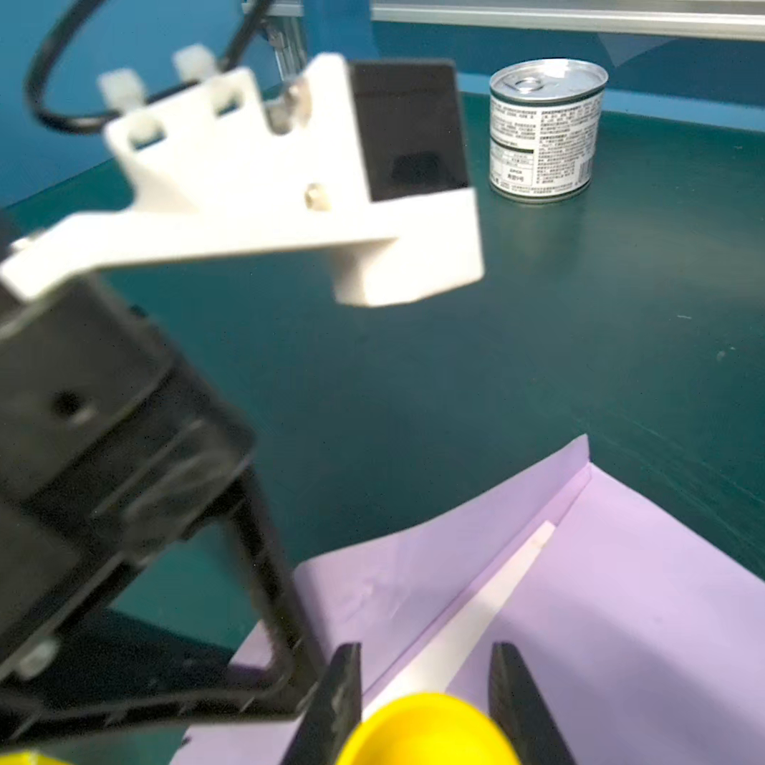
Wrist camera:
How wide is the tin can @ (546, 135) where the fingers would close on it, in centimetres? 7.3 centimetres wide.
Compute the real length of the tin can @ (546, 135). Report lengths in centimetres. Approximately 10.3 centimetres.
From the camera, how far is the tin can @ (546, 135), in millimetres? The camera is 322 millimetres from the tin can @ (546, 135).
